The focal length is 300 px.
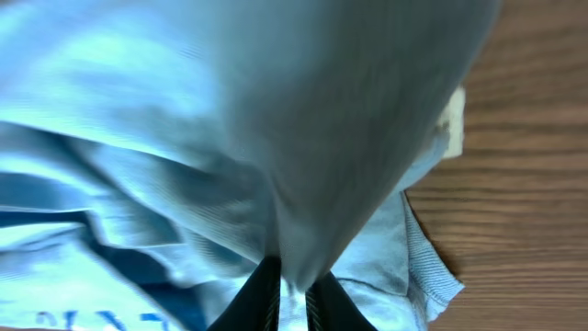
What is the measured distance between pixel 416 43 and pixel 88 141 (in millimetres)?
117

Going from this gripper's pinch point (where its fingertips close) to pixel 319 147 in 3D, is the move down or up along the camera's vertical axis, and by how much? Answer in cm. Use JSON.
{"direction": "up", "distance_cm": 4.1}

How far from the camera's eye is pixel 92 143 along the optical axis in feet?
0.36

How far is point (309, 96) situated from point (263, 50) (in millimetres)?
20

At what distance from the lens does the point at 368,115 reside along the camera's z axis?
9.9 cm

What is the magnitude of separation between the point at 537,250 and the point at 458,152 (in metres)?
0.07

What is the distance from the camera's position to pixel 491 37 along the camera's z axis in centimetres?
8.3

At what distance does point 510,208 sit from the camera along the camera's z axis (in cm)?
11.6

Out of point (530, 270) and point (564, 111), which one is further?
point (530, 270)

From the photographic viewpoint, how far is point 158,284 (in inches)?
4.96

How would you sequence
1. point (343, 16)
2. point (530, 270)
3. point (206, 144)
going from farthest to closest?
1. point (530, 270)
2. point (206, 144)
3. point (343, 16)

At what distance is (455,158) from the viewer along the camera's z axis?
107mm

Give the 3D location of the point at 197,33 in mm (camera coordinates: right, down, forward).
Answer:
(-28, -39, 89)

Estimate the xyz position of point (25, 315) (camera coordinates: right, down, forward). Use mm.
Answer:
(-121, 69, 135)

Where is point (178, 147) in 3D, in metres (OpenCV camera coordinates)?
(-0.041, -0.006, 0.107)

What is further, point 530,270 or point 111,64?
point 530,270

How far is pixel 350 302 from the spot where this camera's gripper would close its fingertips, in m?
0.03

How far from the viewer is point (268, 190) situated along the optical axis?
0.11 metres

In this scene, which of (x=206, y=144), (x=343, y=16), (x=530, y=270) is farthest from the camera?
(x=530, y=270)

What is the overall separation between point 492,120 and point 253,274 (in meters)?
0.09

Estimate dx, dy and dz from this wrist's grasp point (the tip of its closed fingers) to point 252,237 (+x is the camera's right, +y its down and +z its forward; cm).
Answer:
(-1.5, -0.7, 1.9)

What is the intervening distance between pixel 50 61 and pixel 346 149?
10.3 centimetres

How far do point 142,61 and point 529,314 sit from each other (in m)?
0.21

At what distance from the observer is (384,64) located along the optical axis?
91 millimetres

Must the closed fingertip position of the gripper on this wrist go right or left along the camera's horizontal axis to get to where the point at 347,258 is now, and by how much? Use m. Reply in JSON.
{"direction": "right", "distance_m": 0.025}

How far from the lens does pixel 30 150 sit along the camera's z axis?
0.11 metres
